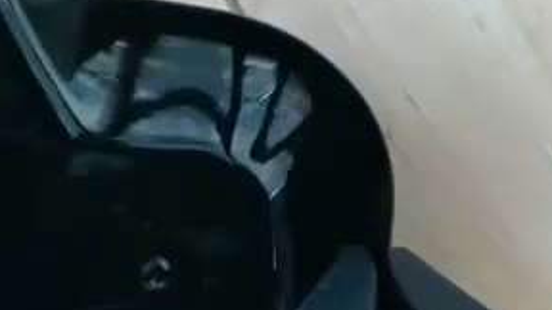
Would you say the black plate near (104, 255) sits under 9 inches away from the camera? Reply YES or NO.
YES.

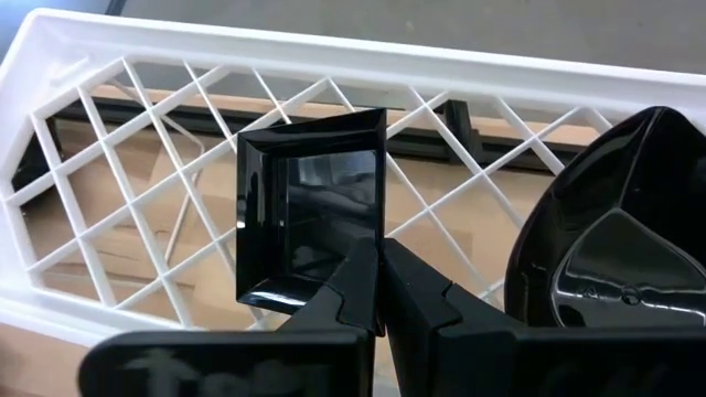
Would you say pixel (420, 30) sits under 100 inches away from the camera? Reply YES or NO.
YES.

